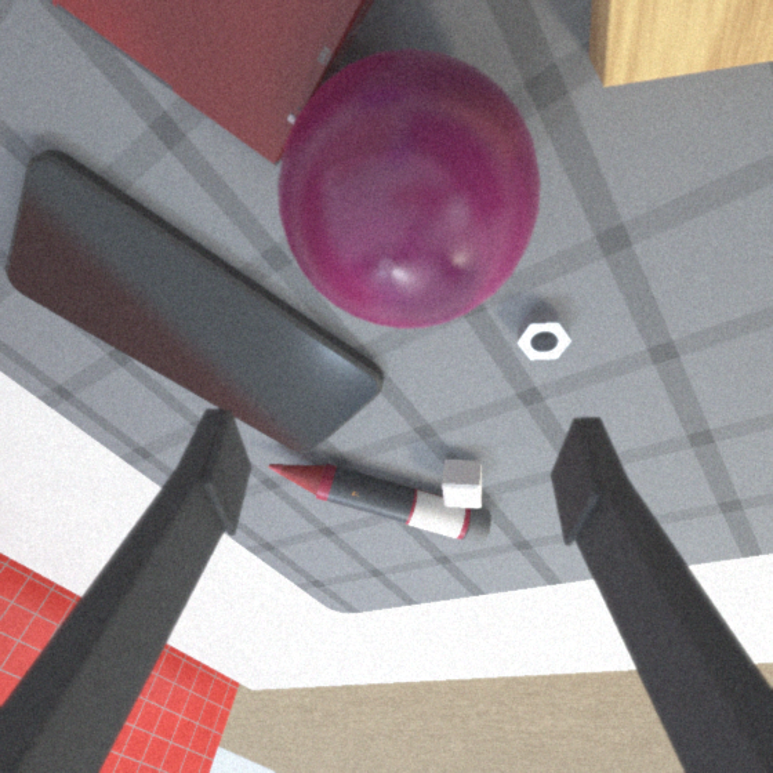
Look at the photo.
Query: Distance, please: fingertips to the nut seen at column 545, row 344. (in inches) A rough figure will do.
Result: 4
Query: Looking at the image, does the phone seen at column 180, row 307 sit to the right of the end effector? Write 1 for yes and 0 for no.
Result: 0
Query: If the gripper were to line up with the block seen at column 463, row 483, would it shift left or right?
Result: right
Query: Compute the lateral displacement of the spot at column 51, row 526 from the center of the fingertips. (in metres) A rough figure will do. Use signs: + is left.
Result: 0.25
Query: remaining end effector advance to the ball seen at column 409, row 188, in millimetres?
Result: 28
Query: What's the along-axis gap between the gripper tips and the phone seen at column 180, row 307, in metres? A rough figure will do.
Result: 0.09
